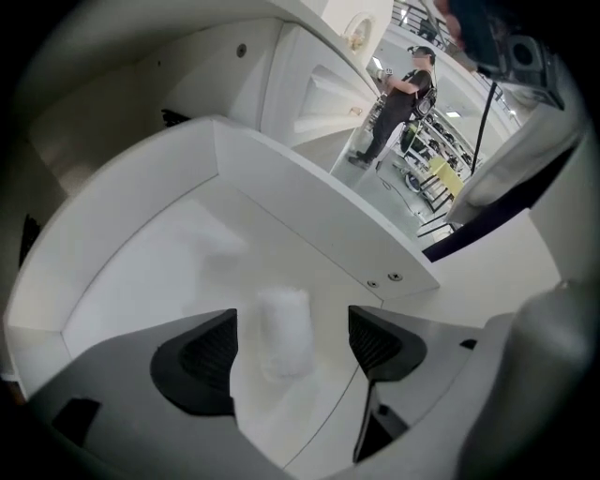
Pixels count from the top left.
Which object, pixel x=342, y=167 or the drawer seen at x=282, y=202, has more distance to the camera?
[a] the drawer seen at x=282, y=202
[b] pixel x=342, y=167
b
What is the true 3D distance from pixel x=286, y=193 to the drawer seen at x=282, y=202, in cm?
1.3 cm
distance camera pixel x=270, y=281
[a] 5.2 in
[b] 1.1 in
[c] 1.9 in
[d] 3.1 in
a
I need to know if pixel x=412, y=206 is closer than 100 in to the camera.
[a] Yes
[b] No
a
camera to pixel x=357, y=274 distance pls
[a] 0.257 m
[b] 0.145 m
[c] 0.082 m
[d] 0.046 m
b
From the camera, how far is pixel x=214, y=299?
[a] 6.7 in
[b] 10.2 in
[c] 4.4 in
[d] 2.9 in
c
